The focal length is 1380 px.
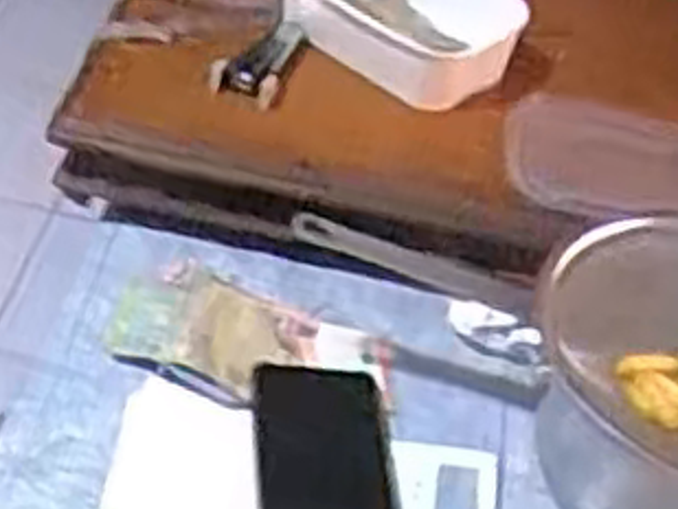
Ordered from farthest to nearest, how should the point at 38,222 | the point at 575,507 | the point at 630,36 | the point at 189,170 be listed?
1. the point at 38,222
2. the point at 630,36
3. the point at 189,170
4. the point at 575,507

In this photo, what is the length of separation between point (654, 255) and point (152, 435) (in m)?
0.308

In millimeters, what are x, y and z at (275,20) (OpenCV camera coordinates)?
(-43, -159, 930)

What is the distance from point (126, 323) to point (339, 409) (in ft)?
0.448

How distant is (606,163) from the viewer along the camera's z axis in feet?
3.060

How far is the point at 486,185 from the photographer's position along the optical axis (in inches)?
34.27

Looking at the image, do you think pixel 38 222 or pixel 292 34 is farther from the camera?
pixel 38 222

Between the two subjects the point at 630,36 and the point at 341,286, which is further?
the point at 630,36

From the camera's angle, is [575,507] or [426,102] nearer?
[575,507]

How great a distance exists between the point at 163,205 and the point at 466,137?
7.98 inches

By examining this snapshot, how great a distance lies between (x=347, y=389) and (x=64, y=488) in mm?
179

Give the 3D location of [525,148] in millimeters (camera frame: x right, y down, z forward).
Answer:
(126, -72, 931)

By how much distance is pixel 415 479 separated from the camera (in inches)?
30.89

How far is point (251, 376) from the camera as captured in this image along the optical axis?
830 millimetres

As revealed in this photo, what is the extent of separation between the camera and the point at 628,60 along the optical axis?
3.290 feet

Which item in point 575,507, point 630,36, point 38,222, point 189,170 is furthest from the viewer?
point 38,222

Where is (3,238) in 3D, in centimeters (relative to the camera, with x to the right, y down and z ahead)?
(-47.1, -2.3, 192.8)

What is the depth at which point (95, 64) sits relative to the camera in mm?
953

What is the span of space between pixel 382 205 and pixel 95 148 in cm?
18.6

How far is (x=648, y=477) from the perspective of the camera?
0.752 meters

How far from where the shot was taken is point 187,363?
32.49 inches

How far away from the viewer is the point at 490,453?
31.38 inches

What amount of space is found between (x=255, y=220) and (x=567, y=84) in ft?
0.878
